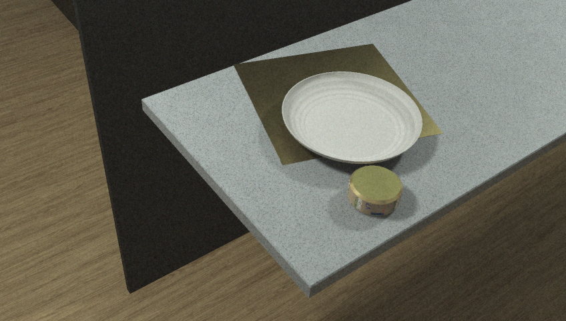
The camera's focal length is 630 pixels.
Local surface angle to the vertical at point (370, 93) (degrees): 61
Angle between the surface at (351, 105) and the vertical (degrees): 90
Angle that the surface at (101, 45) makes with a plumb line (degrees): 0
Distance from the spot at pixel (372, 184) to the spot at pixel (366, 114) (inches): 8.6
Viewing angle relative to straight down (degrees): 47
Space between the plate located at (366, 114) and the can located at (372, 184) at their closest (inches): 0.3
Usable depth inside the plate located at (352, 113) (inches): 1.3
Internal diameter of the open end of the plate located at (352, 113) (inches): 9.7
